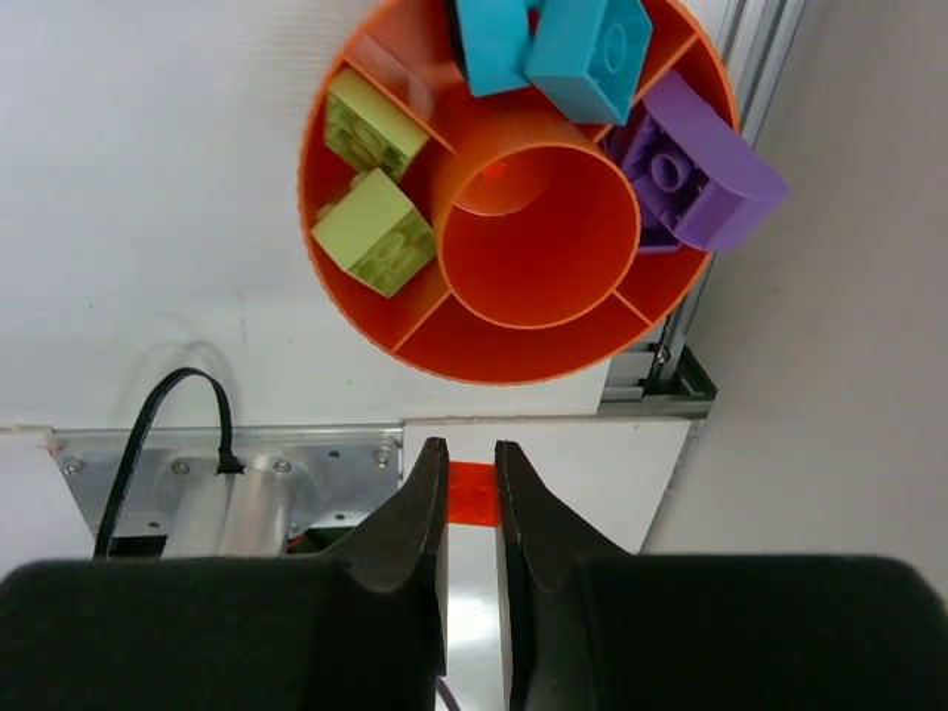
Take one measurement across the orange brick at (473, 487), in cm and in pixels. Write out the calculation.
Actual size: about 1.5 cm
Edge pixels: (473, 462), (473, 525)
Size in pixels = 525 - 462 = 63 px
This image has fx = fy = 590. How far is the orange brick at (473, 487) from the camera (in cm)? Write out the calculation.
Depth = focal length * actual size / size in pixels = 590 * 1.5 / 63 = 14.0 cm
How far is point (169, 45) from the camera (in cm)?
23.1
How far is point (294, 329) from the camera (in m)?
0.316
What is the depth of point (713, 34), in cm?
26.7
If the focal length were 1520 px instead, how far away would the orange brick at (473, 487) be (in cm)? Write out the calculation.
Depth = focal length * actual size / size in pixels = 1520 * 1.5 / 63 = 36.2 cm
